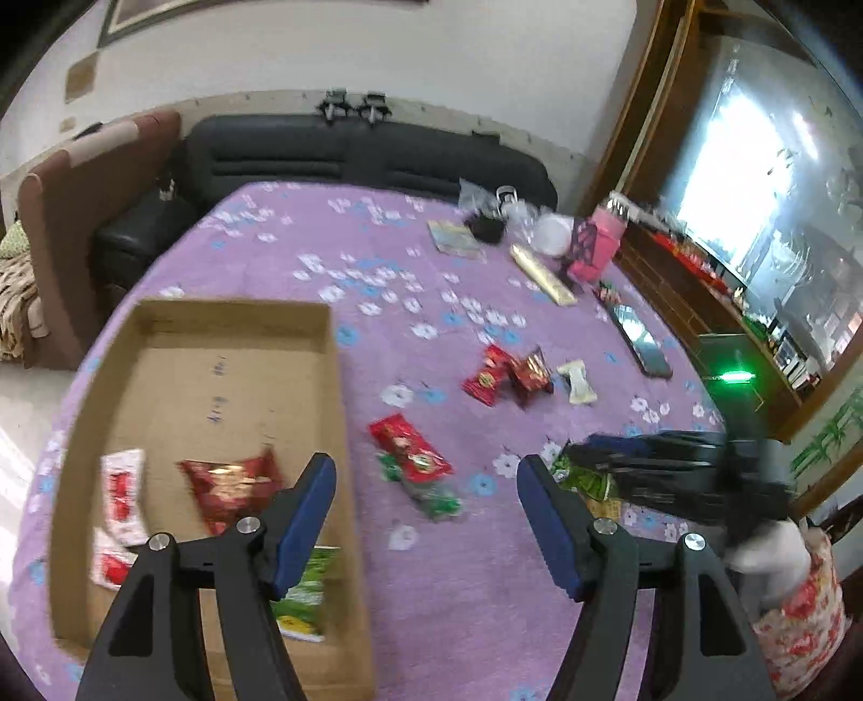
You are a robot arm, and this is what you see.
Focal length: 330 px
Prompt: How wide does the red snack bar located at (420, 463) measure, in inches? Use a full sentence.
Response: The red snack bar located at (420, 463) has a width of 1.0 inches.

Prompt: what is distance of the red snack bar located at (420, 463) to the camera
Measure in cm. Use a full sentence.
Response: The red snack bar located at (420, 463) appears at a camera distance of 21.8 centimetres.

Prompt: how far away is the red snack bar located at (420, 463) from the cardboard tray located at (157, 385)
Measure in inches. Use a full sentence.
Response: The estimated distance from the red snack bar located at (420, 463) to the cardboard tray located at (157, 385) is 9.0 inches.

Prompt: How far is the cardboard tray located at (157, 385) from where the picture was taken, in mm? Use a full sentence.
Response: Looking through the camera, the cardboard tray located at (157, 385) is about 210 millimetres away.

